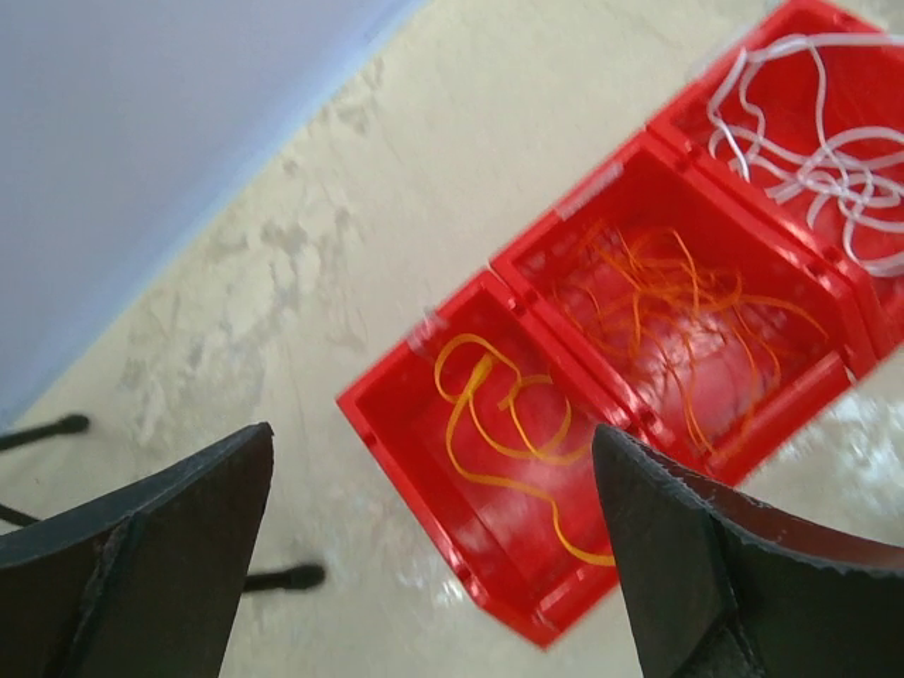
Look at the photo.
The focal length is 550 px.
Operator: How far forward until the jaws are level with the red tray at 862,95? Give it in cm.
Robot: 23.6 cm
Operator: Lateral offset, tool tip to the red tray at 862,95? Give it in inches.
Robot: 9.6 in right
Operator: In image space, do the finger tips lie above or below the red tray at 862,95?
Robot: below
